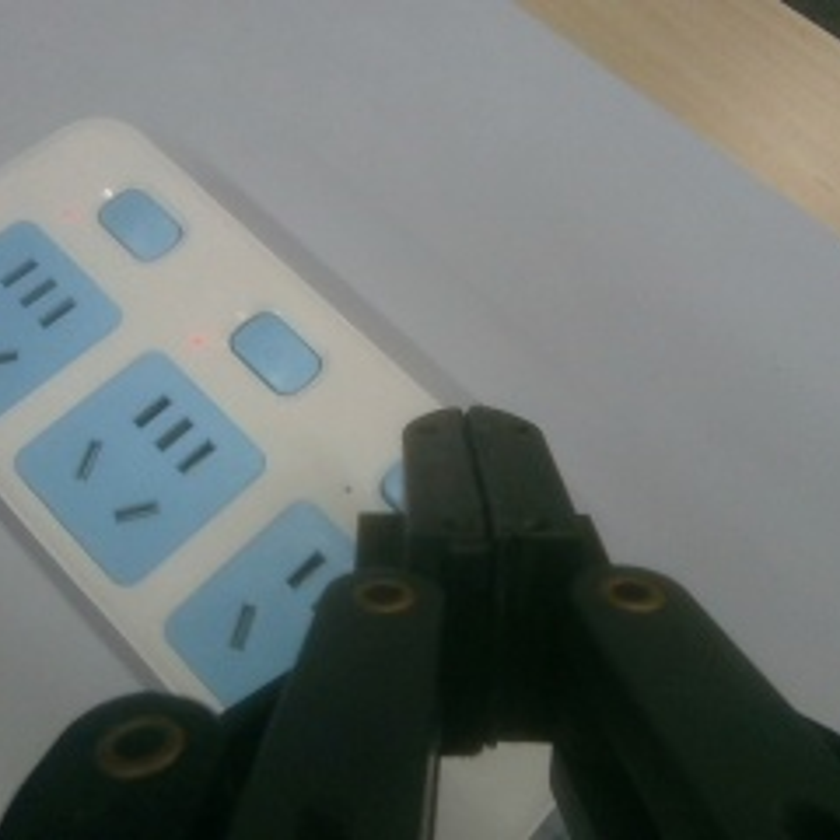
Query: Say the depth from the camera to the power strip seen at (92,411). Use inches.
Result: 5.6 inches.
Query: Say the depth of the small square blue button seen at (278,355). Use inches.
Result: 5.9 inches.
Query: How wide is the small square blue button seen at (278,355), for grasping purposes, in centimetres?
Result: 1.1 centimetres.
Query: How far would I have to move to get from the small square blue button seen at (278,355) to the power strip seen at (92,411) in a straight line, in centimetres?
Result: 3.6 centimetres.
